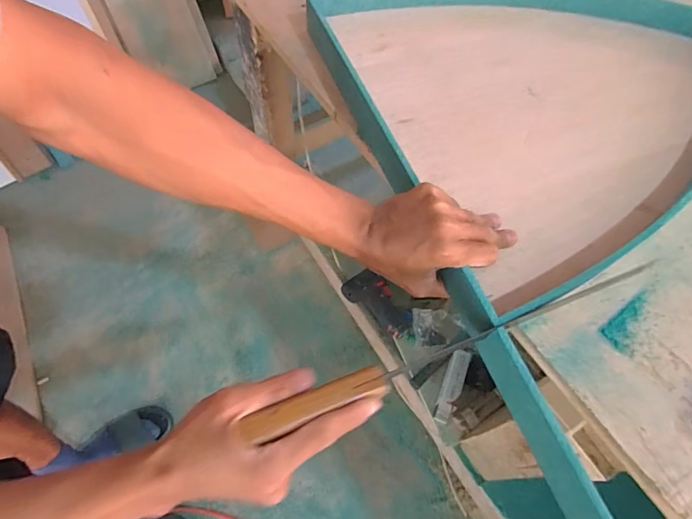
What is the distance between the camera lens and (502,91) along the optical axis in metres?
0.527

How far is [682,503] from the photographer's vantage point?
338 millimetres

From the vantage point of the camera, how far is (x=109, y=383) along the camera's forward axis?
1.127 m

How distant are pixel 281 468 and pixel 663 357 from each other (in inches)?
13.67

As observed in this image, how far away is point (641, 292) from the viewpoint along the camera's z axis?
42.2cm

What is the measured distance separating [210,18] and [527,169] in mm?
1801

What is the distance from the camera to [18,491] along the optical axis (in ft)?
0.918

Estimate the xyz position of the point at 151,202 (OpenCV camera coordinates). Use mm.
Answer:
(-671, -195, 1420)

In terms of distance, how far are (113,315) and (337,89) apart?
1041 millimetres

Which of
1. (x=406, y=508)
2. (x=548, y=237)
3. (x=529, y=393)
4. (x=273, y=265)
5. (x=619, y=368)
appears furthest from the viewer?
(x=273, y=265)

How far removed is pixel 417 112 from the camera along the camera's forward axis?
0.502 meters

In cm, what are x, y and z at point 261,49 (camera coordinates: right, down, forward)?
(-18.5, -45.5, 91.6)

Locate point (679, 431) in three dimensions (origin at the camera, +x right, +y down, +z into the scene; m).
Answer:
(0.271, 0.141, 0.363)

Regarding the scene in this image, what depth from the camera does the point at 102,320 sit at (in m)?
1.214

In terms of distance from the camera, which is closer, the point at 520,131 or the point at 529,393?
the point at 529,393

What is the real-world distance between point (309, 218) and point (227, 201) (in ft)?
0.229

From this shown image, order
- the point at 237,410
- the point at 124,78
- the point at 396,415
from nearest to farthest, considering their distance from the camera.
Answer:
the point at 124,78
the point at 237,410
the point at 396,415

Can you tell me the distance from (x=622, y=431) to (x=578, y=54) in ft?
1.497

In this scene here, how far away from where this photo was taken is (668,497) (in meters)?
0.341

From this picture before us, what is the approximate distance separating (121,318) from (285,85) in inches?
32.04

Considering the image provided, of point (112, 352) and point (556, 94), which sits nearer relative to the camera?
point (556, 94)

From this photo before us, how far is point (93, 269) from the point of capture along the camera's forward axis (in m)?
1.263
